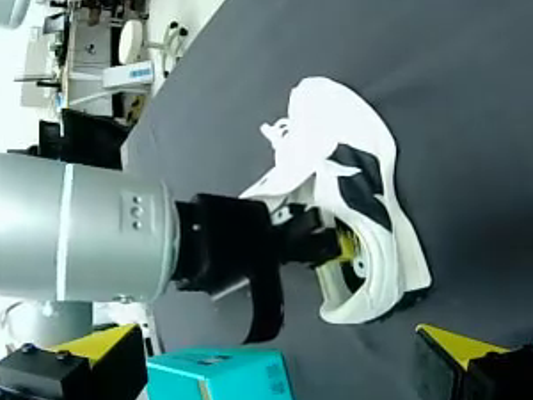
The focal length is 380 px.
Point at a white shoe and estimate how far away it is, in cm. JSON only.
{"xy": [345, 201], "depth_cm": 35.6}
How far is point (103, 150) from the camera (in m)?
2.327
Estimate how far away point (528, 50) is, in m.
0.279
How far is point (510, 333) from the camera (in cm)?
29.7
